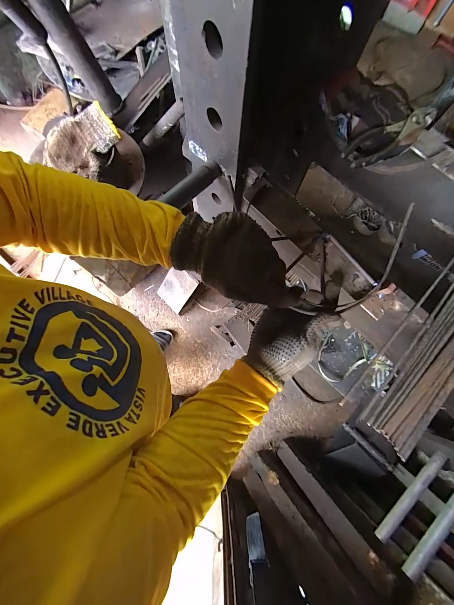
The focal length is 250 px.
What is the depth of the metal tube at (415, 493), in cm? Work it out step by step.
Edge pixels: (443, 454), (379, 538)
Real size across the view: about 25.6 cm
Size in the image = sqrt((443 - 379)^2 + (538 - 454)^2) = 106 px
Depth = focal length * real size / size in the image = 250 * 25.6 / 106 = 60.4 cm
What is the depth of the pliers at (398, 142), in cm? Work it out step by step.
Edge pixels: (341, 157), (435, 117)
Real size across the view: about 17.0 cm
Size in the image = sqrt((435 - 341)^2 + (157 - 117)^2) = 102 px
Depth = focal length * real size / size in the image = 250 * 17.0 / 102 = 41.7 cm
